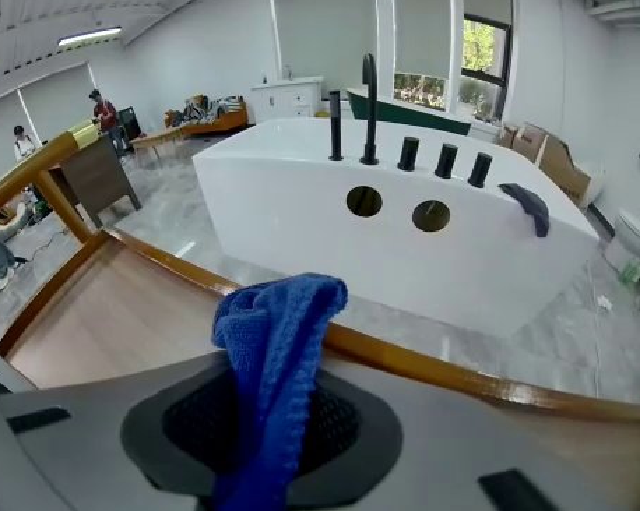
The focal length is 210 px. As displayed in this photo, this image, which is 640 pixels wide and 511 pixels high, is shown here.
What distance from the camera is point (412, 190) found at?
0.587 meters

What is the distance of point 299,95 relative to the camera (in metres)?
2.609

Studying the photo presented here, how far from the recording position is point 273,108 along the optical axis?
2802mm

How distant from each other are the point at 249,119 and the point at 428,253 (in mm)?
4008

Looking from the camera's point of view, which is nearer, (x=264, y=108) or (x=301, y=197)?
(x=301, y=197)

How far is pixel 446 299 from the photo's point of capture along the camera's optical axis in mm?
798

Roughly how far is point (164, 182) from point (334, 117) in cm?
233.8

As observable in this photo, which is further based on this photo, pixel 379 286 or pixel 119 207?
pixel 119 207

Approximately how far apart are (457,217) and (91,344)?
2.561ft

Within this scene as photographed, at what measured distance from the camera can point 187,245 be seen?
3.865ft

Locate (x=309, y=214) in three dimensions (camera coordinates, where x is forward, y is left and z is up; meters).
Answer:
(0.754, 0.035, 0.146)

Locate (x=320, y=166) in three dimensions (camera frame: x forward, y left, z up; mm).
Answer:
(619, -9, 267)

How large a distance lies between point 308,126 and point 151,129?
5289mm

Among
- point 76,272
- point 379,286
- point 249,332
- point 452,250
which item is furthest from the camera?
point 379,286

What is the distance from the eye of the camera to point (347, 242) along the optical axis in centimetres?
78.5

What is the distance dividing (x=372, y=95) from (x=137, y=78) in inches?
227.35

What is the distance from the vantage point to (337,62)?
2618 millimetres

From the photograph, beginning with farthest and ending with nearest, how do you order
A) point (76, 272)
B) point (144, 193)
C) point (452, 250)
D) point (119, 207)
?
point (144, 193) → point (119, 207) → point (452, 250) → point (76, 272)

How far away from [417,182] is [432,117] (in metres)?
1.711

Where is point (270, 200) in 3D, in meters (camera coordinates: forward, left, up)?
(0.764, 0.181, 0.208)

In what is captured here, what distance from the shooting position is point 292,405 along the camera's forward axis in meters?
0.068

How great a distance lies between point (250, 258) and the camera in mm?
1060

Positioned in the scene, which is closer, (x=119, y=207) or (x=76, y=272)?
(x=76, y=272)
